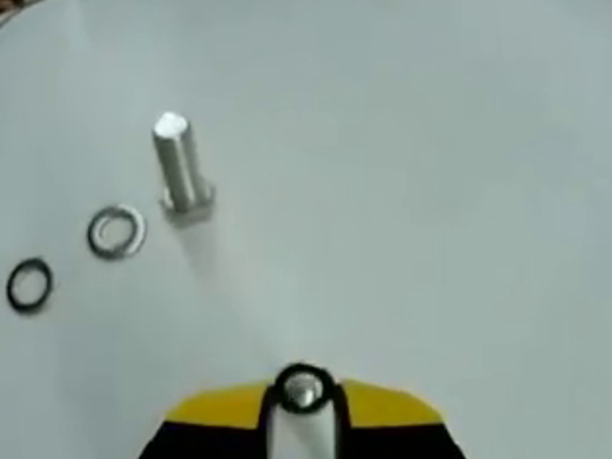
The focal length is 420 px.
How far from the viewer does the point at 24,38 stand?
32.2 centimetres

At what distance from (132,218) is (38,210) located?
0.228 ft

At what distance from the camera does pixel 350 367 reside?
19.9 centimetres

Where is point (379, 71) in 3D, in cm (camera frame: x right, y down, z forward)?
(6.1, -12.8, 31.9)

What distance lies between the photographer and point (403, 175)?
10.40 inches

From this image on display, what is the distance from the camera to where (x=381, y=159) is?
0.881 feet

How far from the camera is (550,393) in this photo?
0.641 feet

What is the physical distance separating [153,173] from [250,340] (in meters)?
0.123

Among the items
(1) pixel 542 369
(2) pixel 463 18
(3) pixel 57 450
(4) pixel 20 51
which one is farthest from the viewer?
(2) pixel 463 18

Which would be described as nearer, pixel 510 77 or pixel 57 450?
pixel 57 450

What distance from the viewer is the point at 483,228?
24.8cm

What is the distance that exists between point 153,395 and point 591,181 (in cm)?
34.3

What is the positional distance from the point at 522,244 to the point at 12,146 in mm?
367

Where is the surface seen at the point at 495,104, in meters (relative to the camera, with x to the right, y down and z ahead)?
(0.160, -0.102, 0.313)

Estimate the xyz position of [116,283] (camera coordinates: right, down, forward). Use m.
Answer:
(-0.103, 0.031, 0.210)

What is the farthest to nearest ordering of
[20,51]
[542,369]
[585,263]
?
[20,51]
[585,263]
[542,369]

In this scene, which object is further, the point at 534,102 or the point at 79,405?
the point at 534,102

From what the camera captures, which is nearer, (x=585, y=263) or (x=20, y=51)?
(x=585, y=263)

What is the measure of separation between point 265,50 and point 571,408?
0.343 metres

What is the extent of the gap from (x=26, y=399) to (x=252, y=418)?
165 mm

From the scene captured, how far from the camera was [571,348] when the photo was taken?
0.687 feet

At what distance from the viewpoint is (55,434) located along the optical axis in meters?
0.164

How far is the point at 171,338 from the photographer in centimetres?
19.8
